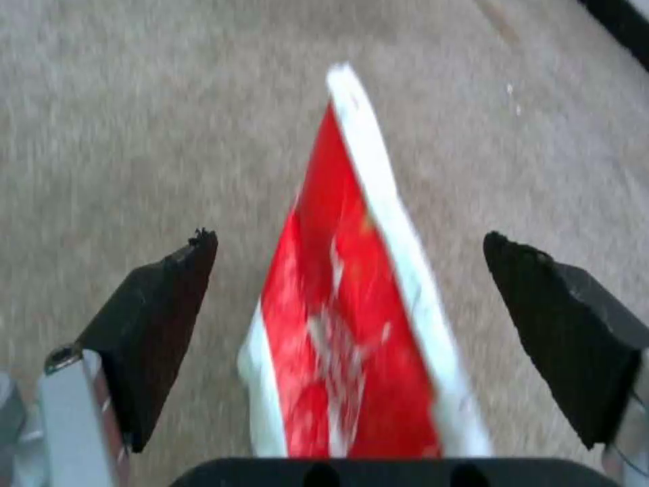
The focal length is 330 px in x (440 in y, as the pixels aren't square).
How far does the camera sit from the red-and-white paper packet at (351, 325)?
around 10.9 centimeters

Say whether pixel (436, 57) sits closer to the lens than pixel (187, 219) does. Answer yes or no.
no

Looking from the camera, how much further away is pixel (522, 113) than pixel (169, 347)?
around 28.2 centimeters

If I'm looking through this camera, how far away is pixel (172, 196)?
around 17.7 centimeters

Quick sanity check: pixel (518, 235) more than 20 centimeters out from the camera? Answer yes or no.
yes

